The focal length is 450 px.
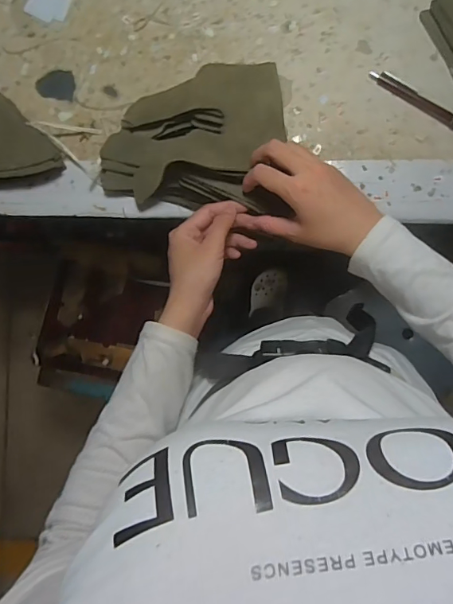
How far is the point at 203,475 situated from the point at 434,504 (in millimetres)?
99

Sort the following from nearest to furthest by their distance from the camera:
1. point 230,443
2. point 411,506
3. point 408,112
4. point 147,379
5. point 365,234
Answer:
point 411,506 < point 230,443 < point 365,234 < point 147,379 < point 408,112

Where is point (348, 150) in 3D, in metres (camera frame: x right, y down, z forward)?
(0.137, -0.170, 0.474)

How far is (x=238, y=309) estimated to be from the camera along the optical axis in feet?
4.375

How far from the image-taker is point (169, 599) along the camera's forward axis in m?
0.177

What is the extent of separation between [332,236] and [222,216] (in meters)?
0.106

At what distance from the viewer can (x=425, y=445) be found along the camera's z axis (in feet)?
0.671

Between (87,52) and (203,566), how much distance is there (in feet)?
1.687

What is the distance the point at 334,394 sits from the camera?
0.305m

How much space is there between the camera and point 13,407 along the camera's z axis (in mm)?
1489

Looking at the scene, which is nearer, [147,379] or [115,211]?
[147,379]

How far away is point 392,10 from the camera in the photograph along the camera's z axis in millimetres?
461

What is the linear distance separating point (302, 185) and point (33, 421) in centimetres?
143.0

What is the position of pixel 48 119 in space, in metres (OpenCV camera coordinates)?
(-0.193, -0.203, 0.499)

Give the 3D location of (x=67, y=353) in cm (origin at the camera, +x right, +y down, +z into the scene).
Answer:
(-27.4, 8.6, 82.8)

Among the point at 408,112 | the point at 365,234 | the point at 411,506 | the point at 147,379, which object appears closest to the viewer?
the point at 411,506

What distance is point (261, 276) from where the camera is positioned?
1.306 m

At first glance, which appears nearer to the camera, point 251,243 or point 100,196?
point 251,243

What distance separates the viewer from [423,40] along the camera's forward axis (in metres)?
0.458

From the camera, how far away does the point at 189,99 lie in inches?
17.21

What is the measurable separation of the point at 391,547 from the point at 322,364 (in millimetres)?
170

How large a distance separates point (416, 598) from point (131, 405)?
281 mm

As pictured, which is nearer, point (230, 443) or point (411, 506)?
point (411, 506)
